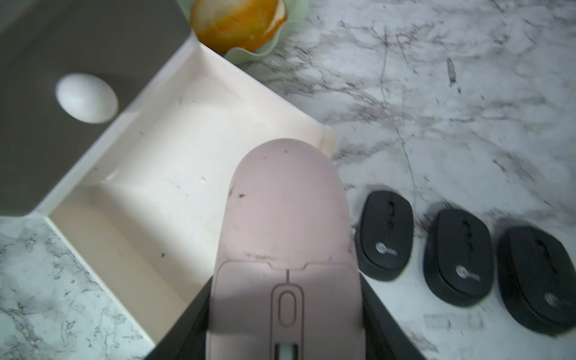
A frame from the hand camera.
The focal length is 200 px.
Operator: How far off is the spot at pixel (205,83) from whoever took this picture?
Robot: 21.6 cm
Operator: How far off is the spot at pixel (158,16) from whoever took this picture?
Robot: 14.4 cm
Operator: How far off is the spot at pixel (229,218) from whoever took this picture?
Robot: 8.1 cm
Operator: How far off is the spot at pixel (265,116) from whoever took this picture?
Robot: 20.8 cm
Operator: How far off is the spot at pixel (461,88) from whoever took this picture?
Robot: 30.2 cm
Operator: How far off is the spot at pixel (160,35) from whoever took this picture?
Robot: 15.1 cm
